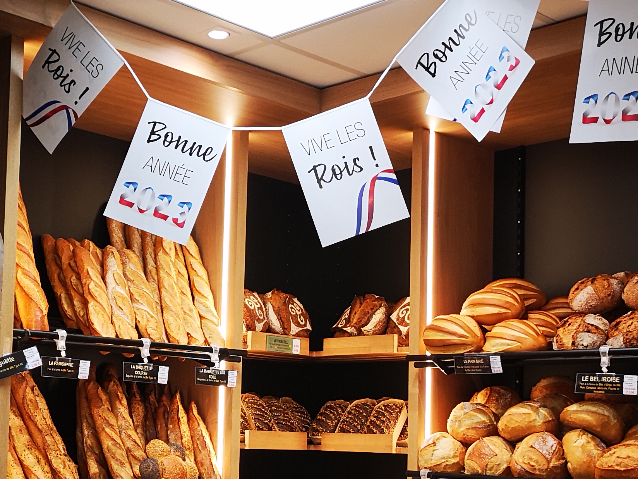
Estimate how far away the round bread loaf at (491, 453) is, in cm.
373.0
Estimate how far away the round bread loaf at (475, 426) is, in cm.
389.8
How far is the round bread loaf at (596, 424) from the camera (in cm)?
355.3
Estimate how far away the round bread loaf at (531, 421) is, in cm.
371.9
